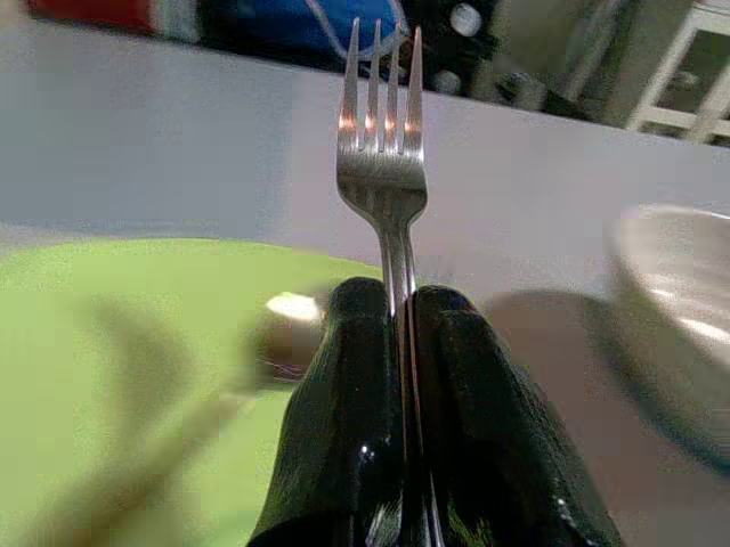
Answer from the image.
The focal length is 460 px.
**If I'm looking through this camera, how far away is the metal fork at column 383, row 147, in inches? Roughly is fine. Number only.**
5

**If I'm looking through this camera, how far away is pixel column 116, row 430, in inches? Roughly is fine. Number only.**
6

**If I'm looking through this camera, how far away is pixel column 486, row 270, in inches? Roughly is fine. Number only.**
11

